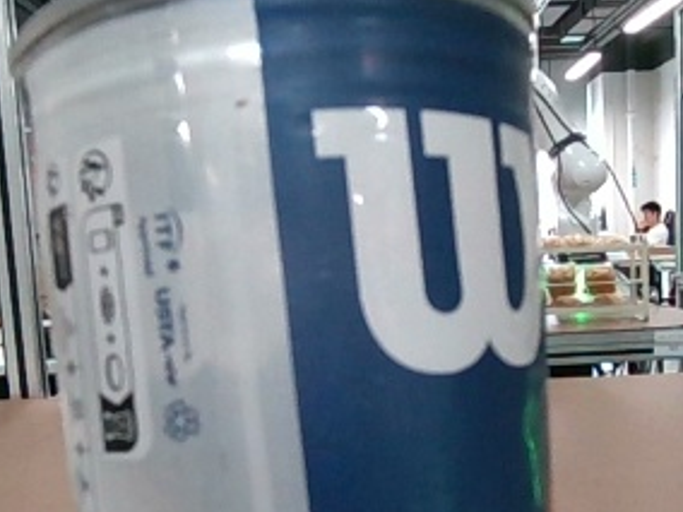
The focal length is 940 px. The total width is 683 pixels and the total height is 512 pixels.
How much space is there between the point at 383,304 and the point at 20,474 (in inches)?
31.50

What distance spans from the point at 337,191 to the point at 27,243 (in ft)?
3.862

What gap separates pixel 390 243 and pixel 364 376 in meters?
0.015

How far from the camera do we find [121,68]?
0.106 metres

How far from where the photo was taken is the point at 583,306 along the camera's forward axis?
2056 millimetres

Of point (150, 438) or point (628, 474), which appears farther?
point (628, 474)

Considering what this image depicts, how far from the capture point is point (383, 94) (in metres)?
0.105

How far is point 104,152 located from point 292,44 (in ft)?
0.079

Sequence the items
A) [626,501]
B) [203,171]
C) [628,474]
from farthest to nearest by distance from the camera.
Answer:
[628,474] > [626,501] > [203,171]

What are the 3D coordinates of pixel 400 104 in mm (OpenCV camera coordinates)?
(7, -16, 105)

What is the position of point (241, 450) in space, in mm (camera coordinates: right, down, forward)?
(-11, 22, 102)

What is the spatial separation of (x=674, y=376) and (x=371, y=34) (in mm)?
1137

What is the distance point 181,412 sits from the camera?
0.340ft

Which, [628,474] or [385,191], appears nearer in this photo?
[385,191]

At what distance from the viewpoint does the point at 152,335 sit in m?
0.105

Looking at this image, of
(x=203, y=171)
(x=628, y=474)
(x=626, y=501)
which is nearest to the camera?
(x=203, y=171)

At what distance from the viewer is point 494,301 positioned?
0.110 m

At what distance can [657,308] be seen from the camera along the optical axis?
2.163 meters

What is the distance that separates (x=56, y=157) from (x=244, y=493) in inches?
1.74

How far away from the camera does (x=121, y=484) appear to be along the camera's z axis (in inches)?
4.18

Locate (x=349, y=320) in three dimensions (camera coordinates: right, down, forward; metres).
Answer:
(0.001, 0.007, 0.103)

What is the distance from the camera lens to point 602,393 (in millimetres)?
1060

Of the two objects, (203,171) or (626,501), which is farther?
(626,501)
